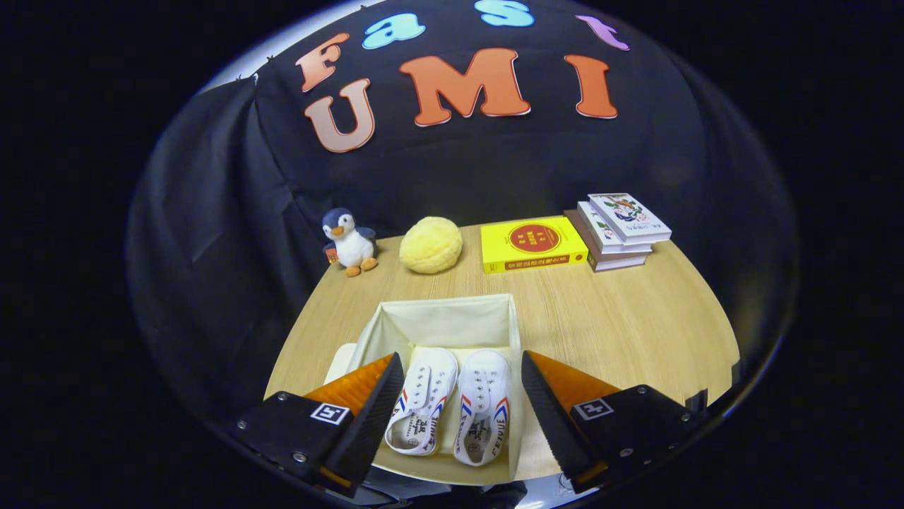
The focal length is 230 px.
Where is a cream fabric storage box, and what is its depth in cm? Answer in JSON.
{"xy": [443, 319], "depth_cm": 31.9}
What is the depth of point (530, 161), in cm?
65.1
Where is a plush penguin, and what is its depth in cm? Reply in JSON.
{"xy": [349, 243], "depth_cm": 61.0}
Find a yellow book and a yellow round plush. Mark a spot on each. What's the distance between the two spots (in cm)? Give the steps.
Yellow book: at (532, 245), depth: about 55.3 cm
Yellow round plush: at (430, 245), depth: about 53.5 cm
Offset across the image: about 24.9 cm
Depth offset = 55.3 - 53.5 = 1.8 cm
Straight-line distance = sqrt(offset across the image^2 + depth offset^2) = sqrt(24.9^2 + 1.8^2) = 25.0 cm
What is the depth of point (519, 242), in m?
0.575
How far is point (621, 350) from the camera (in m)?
0.311
